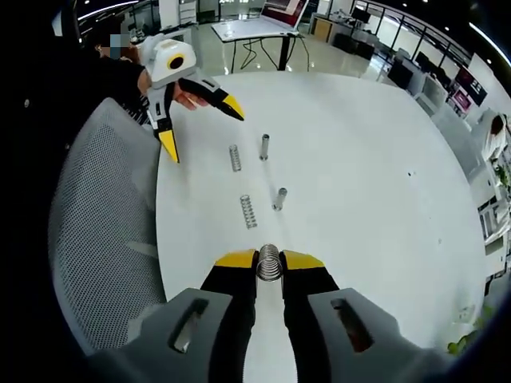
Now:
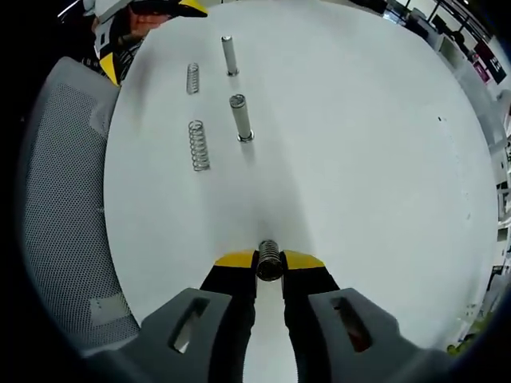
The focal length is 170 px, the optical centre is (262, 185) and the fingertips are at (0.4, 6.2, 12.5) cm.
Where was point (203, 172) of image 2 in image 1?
[251, 229]
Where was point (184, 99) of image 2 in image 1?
[231, 174]
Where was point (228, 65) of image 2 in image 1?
[261, 151]
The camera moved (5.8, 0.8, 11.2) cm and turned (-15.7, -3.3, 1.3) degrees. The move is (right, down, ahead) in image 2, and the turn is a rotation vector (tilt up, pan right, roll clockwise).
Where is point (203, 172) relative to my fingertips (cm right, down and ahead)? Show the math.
Match in image 1: (251, 229)
Lens distortion: small
With the camera's turn undone = (251, 229) rotated by (15.7, 3.3, -1.3) degrees = (262, 182)
Disparity in x = 262 − 203 = 59 px
Pixels from centre = 262 − 262 = 0 px
Depth = (focal length × move right − pixels from centre × move ahead) ÷ disparity = (170 × 5.8 − 0 × 11.2) ÷ 59 = (986 − 0) ÷ 59 = 986 ÷ 59 = 16.7 cm
Right of the camera ≈ -6.1 cm
Down from the camera ≈ -1.2 cm
From the fingertips = (right, down, depth) − fingertips = (-6.1, -1.2, 16.7) − (0.4, 6.2, 12.5) = (-6.5, -7.4, 4.2) cm
Between the fingers? no
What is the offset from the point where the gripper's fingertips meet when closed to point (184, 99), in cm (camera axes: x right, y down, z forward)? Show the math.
Match in image 1: (231, 174)
Lens distortion: too large to triangulate
Depth ≈ 18.3 cm
Right of the camera ≈ -10.0 cm
Down from the camera ≈ -11.1 cm
From the fingertips = (right, down, depth) − fingertips = (-10.0, -11.1, 18.3) − (0.4, 6.2, 12.5) = (-10.4, -17.3, 5.8) cm
Between the fingers? no
